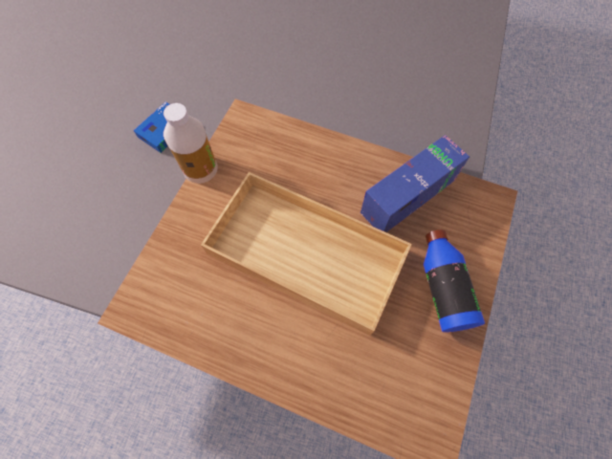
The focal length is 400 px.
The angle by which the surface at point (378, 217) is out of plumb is 0 deg.
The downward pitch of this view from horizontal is 66 deg.
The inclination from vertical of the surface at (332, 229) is 90 deg.
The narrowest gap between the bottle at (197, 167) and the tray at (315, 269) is 0.064 meters.
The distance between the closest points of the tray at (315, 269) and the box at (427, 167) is 0.010 meters.
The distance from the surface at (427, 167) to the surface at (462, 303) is 0.202 meters.
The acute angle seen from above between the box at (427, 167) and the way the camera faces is 53 deg.
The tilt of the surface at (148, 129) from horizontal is 0 deg.
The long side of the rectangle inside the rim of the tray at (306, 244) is 0.266 meters.
